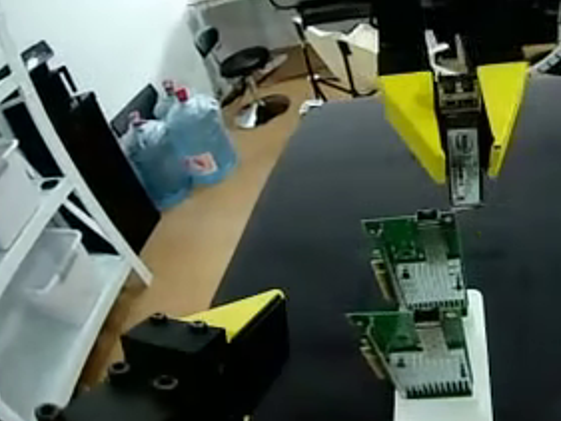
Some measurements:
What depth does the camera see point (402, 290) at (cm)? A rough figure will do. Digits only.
33
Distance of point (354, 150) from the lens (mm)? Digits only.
619
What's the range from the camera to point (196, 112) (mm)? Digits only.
2000
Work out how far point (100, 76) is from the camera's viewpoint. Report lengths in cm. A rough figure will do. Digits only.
208
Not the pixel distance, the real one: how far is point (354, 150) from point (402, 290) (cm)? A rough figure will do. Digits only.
33
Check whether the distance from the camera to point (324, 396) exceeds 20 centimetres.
Yes
